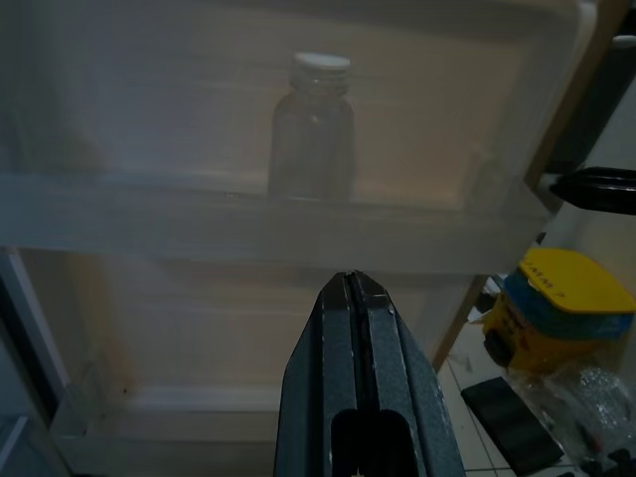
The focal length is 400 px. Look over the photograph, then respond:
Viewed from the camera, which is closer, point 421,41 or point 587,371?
point 421,41

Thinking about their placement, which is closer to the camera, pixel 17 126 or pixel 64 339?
pixel 17 126

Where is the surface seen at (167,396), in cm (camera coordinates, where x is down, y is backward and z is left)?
(20.5, -51.5, 19.4)

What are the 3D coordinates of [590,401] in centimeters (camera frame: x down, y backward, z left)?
(36.6, -87.9, -61.8)

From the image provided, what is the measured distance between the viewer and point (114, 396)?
1.628 ft

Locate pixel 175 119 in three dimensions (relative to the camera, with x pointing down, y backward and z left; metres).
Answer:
(-0.094, -0.312, 0.111)

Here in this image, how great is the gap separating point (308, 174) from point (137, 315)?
0.928 ft

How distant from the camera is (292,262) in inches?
11.25

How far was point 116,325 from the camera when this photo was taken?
0.447 metres

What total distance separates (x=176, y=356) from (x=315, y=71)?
1.282 ft

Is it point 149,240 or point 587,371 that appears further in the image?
point 587,371

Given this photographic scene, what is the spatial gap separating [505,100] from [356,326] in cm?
31.2

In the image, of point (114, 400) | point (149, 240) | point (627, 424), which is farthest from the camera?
point (627, 424)

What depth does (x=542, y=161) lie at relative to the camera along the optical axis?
34.8 cm

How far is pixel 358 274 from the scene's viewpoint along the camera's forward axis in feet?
0.309

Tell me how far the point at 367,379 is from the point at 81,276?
413 mm

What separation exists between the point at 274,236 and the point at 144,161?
0.461ft

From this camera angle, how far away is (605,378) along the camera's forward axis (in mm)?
901

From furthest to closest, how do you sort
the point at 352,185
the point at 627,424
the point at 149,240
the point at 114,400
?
the point at 627,424 → the point at 114,400 → the point at 352,185 → the point at 149,240

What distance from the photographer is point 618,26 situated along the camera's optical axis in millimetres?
288

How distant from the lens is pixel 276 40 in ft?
0.928

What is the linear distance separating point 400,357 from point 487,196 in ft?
1.030

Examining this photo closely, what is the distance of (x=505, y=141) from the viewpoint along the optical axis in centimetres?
33.1
